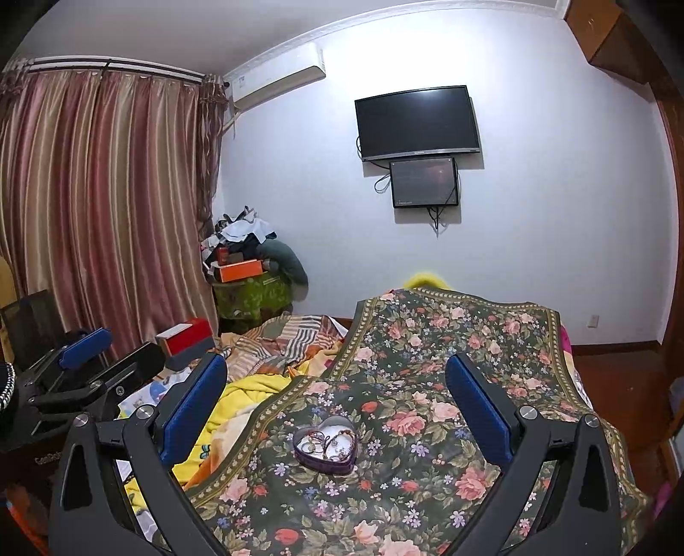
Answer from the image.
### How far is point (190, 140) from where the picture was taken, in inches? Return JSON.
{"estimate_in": 68.1}

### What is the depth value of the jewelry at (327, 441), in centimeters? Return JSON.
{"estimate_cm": 36.2}

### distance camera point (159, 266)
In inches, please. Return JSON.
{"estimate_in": 61.8}

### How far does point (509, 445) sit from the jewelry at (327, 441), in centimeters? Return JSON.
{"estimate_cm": 36.3}

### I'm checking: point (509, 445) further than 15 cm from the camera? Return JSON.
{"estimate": false}

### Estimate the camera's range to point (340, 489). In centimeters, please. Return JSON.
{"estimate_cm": 28.6}

